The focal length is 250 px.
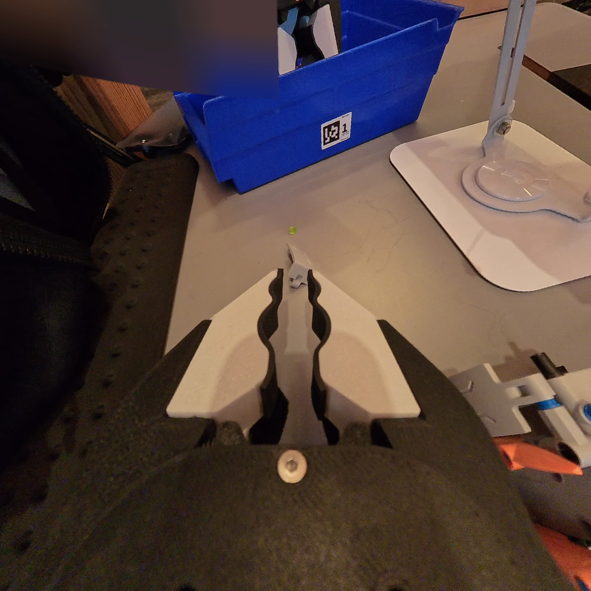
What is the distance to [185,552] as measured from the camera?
3.9 centimetres

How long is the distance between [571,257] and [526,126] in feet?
0.651

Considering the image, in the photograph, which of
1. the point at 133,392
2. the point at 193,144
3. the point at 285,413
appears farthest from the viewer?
the point at 193,144

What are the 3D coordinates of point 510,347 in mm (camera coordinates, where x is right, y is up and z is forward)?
(155, -38, 179)

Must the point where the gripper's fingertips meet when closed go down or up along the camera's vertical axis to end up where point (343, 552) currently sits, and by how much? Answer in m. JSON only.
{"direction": "down", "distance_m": 0.056}

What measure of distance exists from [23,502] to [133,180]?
1.058 ft

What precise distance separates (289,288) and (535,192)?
0.248 metres

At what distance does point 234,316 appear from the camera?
3.76 inches

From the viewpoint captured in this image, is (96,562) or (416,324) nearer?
(96,562)

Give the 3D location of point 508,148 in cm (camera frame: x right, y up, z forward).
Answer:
(23.5, 16.3, 27.4)

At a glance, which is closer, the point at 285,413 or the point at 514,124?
the point at 285,413

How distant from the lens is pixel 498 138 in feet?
0.923

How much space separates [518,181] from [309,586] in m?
0.337

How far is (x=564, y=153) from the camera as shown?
0.265 meters

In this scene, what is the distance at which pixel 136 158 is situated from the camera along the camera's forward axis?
38.3 cm

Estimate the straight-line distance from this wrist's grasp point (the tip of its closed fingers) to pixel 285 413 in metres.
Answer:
0.102

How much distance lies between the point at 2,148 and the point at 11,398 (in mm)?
188

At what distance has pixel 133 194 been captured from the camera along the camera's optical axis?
0.301m

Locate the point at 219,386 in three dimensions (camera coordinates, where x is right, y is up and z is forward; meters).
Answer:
(-0.021, -0.025, 0.069)

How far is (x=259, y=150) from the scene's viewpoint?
0.271 metres

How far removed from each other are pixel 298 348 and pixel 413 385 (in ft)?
0.441

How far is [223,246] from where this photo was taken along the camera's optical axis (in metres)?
0.268

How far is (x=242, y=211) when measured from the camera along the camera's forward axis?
292mm

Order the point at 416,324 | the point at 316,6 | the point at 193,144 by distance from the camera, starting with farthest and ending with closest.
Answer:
1. the point at 193,144
2. the point at 316,6
3. the point at 416,324

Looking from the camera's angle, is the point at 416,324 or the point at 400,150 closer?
the point at 416,324

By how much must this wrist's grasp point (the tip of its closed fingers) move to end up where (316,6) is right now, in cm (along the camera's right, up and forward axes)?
(2.0, 26.6, 8.9)

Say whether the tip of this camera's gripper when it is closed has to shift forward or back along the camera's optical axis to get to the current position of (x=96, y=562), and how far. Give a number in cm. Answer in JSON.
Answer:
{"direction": "back", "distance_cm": 11.4}
